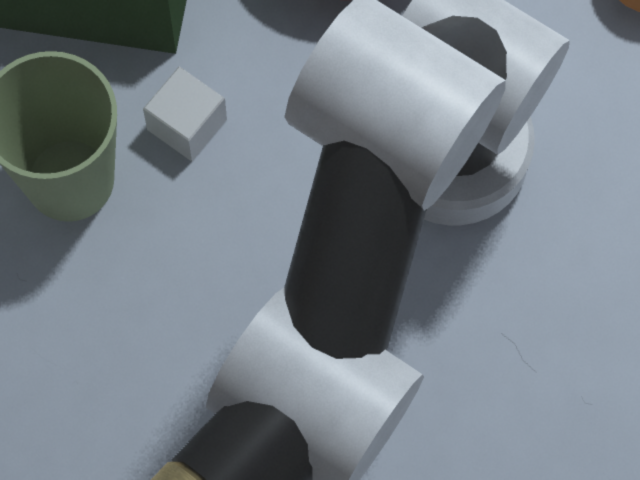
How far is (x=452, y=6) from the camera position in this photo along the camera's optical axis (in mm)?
930

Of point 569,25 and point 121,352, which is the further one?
point 569,25

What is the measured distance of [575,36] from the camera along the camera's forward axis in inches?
43.96

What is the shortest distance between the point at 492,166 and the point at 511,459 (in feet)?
0.56

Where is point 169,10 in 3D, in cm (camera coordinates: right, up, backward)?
(-8.9, 13.5, -105.2)

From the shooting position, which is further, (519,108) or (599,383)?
(599,383)

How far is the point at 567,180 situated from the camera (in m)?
1.08

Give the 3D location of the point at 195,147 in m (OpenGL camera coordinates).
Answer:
(-0.075, 0.056, -1.073)

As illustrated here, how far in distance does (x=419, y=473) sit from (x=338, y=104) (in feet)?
0.97

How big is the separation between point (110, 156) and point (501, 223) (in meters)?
0.24

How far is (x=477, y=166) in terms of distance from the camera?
1.04 metres

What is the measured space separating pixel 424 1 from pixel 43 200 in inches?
10.03

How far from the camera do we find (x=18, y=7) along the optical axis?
108.1cm

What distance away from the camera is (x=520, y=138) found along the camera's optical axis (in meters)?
1.06

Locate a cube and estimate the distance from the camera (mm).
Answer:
(185, 113), 1058 mm

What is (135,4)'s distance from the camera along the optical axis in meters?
1.05

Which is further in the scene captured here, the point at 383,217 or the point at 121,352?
the point at 121,352

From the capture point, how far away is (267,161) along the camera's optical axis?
108.7 centimetres
